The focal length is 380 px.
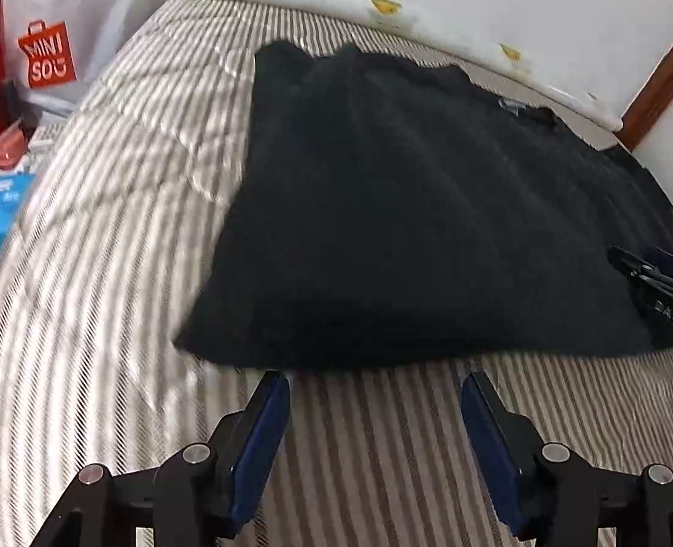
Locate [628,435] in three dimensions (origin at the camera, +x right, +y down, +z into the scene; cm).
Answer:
(17.0, 9.7, 15.8)

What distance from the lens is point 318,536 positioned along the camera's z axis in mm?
102

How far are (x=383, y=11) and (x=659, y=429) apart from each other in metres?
0.558

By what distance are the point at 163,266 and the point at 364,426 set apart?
102 mm

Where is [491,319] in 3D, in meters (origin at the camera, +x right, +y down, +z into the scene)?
(0.072, 0.022, 0.165)

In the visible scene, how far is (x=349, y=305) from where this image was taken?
0.479 ft

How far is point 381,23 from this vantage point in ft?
1.423

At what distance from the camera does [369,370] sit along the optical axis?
0.146 meters

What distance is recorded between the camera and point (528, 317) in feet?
0.580

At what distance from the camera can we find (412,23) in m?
0.444

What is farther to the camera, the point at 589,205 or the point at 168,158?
the point at 589,205

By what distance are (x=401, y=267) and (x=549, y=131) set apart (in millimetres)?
346

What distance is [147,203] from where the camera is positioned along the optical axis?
0.531 ft

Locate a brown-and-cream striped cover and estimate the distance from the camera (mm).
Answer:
(136, 238), 149 mm

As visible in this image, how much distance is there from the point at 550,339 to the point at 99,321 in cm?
21.5

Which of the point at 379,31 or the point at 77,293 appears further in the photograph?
the point at 379,31

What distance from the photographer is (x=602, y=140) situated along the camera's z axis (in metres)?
0.542

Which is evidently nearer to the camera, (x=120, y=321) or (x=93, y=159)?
(x=120, y=321)
